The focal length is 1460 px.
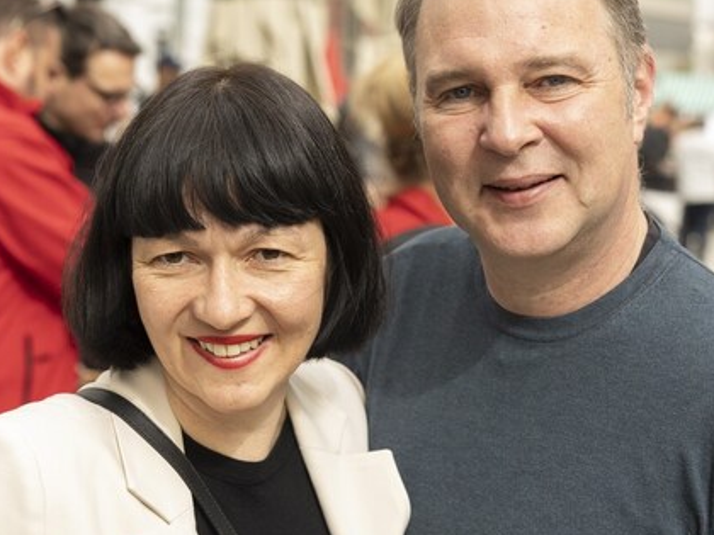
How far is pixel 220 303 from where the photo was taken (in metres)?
1.70

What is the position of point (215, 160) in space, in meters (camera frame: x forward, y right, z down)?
(1.70, -0.17, -0.13)

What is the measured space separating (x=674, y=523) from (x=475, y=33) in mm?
605

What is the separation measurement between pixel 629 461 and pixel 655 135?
13.3 metres

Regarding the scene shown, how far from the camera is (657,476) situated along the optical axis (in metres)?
1.65

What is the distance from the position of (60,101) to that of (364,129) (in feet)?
2.90

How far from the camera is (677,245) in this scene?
1.84m

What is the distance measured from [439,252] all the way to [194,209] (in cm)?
52

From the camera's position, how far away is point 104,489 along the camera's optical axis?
1.63 m

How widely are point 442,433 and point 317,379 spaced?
0.23 m

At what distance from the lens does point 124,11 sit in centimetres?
2015

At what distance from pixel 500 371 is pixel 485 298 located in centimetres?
13

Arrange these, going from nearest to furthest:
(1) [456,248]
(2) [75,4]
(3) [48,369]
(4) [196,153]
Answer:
(4) [196,153] < (1) [456,248] < (3) [48,369] < (2) [75,4]

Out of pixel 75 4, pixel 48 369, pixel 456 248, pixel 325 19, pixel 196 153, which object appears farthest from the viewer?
pixel 325 19

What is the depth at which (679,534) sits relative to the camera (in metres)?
1.63

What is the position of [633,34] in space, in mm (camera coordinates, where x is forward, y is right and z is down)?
(1788, 337, -284)

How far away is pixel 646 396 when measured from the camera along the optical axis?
1687mm

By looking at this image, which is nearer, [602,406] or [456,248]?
[602,406]

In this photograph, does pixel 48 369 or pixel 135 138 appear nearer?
pixel 135 138

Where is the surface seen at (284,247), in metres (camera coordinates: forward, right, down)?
(1.77, -0.09, -0.02)

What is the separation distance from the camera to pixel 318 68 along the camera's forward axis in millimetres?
6330

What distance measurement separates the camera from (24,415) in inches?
64.4

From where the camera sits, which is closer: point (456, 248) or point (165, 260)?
point (165, 260)
